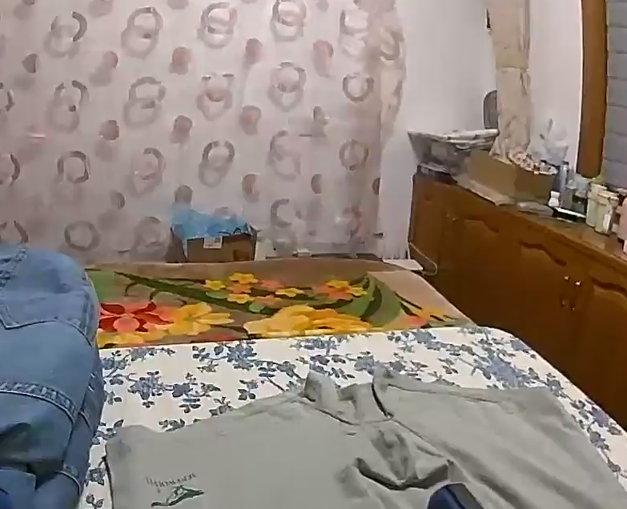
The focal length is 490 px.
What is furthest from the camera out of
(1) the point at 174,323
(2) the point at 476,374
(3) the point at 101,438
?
(1) the point at 174,323

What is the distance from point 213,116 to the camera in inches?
79.03

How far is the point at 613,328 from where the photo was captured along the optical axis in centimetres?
130.4

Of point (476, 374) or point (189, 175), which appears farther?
point (189, 175)

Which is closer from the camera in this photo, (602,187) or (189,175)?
(602,187)

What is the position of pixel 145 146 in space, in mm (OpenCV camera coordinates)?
(-670, -465, 1945)

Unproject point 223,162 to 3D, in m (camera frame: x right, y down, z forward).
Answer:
(-0.367, -0.395, 2.070)

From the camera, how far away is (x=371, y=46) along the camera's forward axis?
6.964 ft

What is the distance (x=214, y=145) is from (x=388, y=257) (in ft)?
3.190

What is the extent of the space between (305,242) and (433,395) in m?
1.822

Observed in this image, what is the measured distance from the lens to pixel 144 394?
0.398 m

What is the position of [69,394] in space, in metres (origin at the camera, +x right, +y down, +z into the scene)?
(-0.155, 0.086, 0.280)

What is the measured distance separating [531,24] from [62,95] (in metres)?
2.065

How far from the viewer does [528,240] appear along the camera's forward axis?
1.679 meters

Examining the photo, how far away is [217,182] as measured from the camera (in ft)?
6.825

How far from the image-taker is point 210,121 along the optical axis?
200.8 cm

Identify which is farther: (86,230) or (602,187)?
(86,230)

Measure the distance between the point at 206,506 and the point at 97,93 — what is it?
6.302ft

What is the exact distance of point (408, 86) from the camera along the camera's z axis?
2234 millimetres

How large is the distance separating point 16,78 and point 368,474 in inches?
80.23

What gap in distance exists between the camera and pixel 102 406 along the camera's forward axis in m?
0.370

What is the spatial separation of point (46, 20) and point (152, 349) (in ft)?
6.035

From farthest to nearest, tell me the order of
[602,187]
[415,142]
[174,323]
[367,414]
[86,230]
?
1. [415,142]
2. [86,230]
3. [602,187]
4. [174,323]
5. [367,414]
